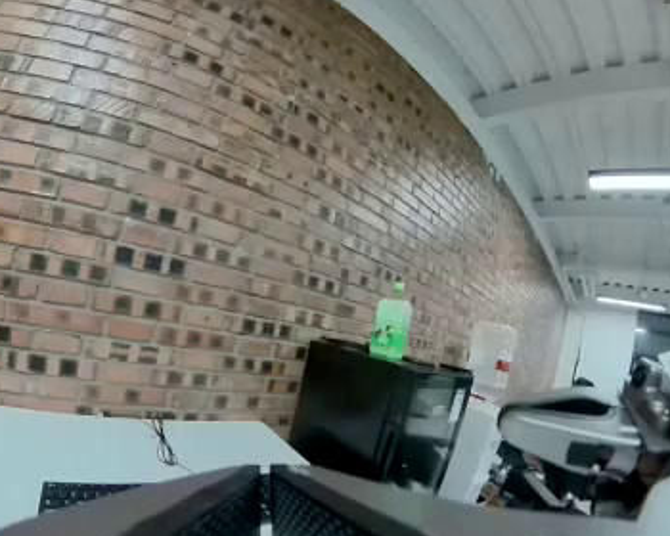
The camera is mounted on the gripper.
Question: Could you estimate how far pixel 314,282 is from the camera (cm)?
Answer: 97.2 cm

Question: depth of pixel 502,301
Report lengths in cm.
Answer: 229.3 cm

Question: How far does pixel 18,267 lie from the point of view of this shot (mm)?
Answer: 401 mm

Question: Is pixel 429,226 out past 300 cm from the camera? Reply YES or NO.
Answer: NO

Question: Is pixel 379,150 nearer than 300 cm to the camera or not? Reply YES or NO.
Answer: YES

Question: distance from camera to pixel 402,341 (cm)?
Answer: 81.3 cm

